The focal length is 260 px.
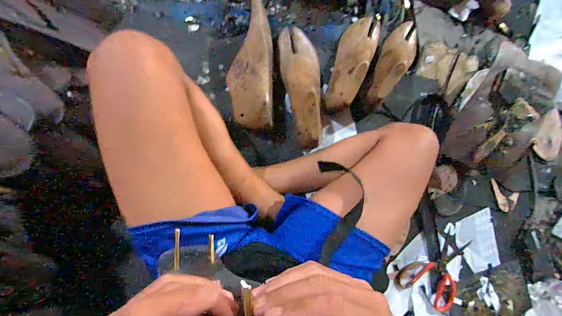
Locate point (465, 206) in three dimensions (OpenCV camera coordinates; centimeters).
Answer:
(43.1, 11.4, 61.0)

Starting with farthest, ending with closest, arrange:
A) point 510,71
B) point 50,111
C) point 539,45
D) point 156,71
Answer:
point 539,45 → point 510,71 → point 50,111 → point 156,71

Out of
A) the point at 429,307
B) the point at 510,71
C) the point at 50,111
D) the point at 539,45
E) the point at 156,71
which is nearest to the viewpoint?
the point at 156,71

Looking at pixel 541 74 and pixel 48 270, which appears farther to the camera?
pixel 541 74

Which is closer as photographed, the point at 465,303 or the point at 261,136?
the point at 261,136

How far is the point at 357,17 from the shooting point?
0.572 meters

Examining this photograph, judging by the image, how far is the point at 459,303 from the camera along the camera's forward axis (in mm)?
630

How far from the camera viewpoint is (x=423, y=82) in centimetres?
59.1

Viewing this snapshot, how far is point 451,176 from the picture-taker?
0.597 meters

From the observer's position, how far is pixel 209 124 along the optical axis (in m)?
0.382

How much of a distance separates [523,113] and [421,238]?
0.331 metres

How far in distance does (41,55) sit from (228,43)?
29.6 centimetres

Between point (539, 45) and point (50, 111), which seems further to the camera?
point (539, 45)

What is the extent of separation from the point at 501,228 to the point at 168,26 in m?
0.890

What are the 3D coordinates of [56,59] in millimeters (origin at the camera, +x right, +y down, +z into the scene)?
(-356, -156, 414)

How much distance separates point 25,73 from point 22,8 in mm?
96

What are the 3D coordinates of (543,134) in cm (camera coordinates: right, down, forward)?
(69.7, -6.2, 69.1)

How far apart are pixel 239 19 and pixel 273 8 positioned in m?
0.079

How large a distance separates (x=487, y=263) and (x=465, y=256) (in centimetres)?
7.1

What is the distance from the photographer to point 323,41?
0.566 metres

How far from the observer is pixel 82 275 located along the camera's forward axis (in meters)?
0.469

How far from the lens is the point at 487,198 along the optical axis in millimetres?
623

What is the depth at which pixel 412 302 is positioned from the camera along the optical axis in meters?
0.619
